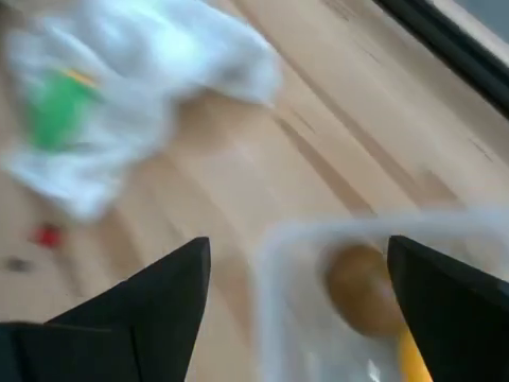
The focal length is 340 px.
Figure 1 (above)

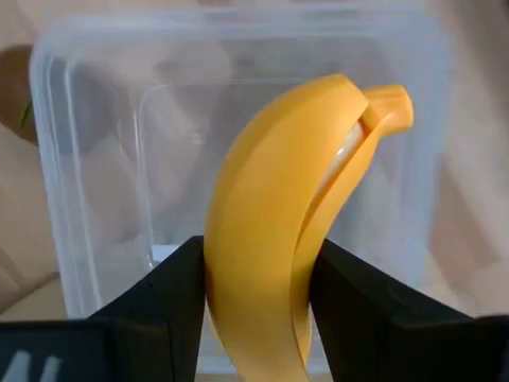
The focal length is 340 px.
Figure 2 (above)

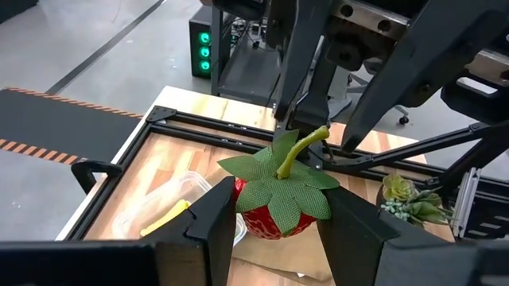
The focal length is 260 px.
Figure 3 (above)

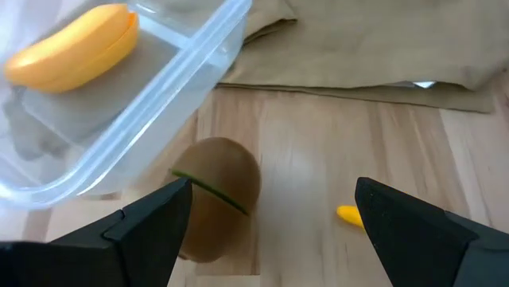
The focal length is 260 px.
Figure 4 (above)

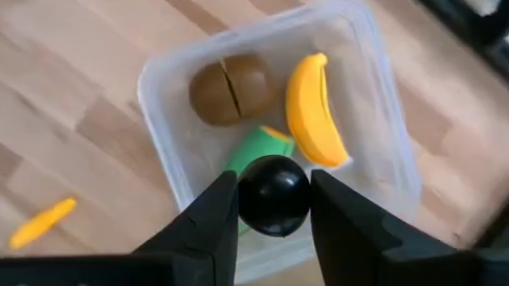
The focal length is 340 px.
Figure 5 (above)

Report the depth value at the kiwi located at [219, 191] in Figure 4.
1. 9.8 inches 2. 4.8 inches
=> 2. 4.8 inches
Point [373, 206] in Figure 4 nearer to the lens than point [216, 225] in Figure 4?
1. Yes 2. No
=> 1. Yes
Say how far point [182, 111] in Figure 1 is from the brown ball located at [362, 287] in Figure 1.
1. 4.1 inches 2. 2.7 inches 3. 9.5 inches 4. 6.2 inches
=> 3. 9.5 inches
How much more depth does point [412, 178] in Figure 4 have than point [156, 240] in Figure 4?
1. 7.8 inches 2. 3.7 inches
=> 2. 3.7 inches
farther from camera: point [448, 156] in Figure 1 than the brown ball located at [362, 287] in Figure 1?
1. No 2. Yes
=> 2. Yes
